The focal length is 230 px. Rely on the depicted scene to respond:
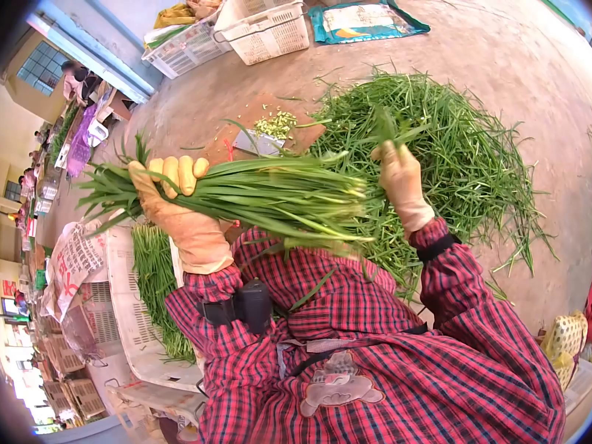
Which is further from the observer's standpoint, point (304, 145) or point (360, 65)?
point (360, 65)

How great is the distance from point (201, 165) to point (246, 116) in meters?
0.569

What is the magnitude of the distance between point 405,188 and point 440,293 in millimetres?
170

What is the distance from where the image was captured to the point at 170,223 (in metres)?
0.229

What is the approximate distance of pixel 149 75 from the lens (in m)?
1.276

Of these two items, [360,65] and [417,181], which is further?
[360,65]

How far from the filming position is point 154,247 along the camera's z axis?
705 millimetres

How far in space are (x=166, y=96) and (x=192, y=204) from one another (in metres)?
1.787

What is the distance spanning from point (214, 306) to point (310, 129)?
0.551 meters

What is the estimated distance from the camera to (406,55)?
90.2 centimetres

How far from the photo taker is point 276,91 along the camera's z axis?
1.035 metres

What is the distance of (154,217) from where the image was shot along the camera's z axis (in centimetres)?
22.1

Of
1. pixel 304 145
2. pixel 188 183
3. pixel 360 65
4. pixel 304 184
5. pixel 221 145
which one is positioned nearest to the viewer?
pixel 188 183

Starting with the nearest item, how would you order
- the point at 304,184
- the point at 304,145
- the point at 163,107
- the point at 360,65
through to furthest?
the point at 304,184 < the point at 304,145 < the point at 360,65 < the point at 163,107

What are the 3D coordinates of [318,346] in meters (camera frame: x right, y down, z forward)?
(0.036, 0.209, 0.339)

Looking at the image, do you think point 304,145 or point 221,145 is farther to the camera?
point 221,145

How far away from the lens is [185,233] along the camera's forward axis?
0.240m

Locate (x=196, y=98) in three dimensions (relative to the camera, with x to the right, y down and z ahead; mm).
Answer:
(-673, -816, 1247)

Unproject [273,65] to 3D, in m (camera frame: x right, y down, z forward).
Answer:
(-0.149, -0.916, 1.105)

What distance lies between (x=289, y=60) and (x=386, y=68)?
1.838 ft

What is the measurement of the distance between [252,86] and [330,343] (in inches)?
49.52

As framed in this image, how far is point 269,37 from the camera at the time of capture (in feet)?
3.116

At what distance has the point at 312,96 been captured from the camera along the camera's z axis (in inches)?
38.41
